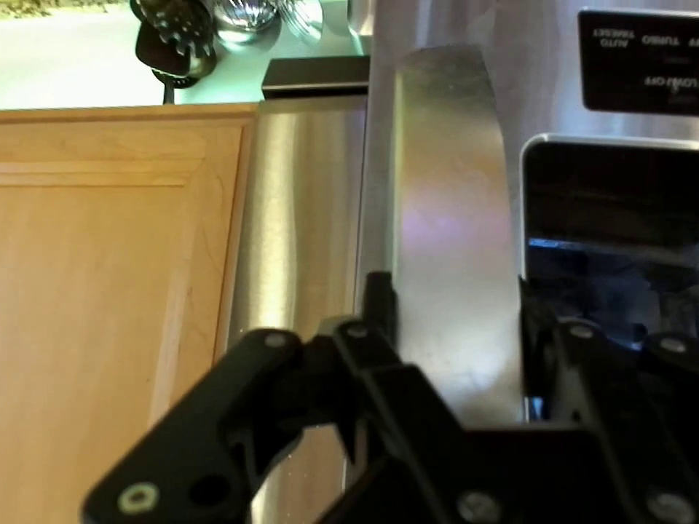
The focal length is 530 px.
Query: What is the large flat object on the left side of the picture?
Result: It is a light wooden cabinet door or panel.
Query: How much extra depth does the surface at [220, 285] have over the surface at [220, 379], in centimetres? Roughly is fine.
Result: 30
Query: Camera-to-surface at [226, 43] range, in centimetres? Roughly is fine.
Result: 76
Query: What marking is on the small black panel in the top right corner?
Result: White lettering, shown upside down
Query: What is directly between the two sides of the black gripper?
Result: A wide silver metal handle
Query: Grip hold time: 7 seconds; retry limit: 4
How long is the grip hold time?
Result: The grip hold time is 7 seconds.
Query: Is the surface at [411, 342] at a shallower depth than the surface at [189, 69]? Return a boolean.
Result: true
